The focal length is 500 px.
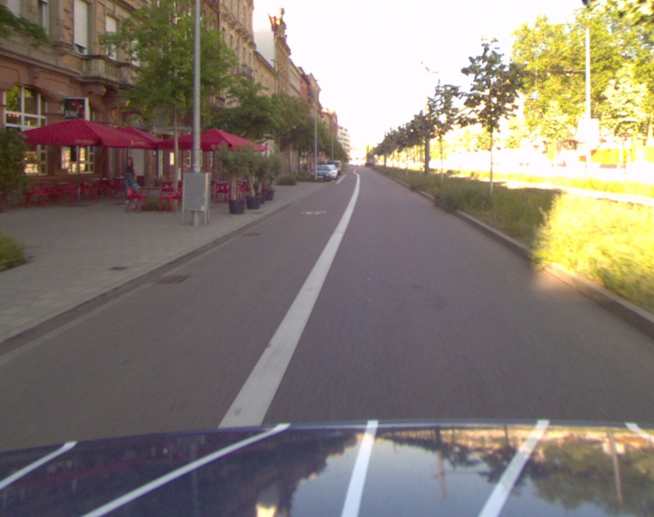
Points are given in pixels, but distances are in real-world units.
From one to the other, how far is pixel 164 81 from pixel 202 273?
10.7m

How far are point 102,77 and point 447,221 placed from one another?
14370 millimetres

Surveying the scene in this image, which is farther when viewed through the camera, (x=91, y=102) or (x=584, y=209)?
(x=91, y=102)

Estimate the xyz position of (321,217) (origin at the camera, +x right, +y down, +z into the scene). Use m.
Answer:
(-0.11, -1.35, 15.99)

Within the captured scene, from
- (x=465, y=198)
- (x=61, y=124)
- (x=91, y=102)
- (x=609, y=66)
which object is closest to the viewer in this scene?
(x=465, y=198)

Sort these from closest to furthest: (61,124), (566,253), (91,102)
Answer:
(566,253) → (61,124) → (91,102)

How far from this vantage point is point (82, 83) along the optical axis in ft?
61.9

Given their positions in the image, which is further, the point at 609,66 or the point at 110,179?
the point at 609,66

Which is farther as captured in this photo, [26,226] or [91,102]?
[91,102]

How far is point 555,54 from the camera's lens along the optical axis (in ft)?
189

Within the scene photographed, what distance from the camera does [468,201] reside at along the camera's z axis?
14.7m

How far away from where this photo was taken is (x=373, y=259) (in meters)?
8.88

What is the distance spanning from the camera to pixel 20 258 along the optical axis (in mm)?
7834

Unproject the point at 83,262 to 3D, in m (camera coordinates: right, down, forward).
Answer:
(-3.90, -0.01, 8.74)

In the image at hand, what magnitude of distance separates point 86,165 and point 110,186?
1.87 metres

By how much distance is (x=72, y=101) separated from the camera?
57.5 ft

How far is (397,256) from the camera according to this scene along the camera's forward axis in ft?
29.6

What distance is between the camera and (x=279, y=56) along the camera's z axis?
200ft

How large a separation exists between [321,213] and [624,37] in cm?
6187

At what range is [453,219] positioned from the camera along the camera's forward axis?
13786mm

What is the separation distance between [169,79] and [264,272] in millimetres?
9530

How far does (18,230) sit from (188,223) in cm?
365

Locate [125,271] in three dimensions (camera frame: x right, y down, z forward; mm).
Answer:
(-3012, 132, 8152)
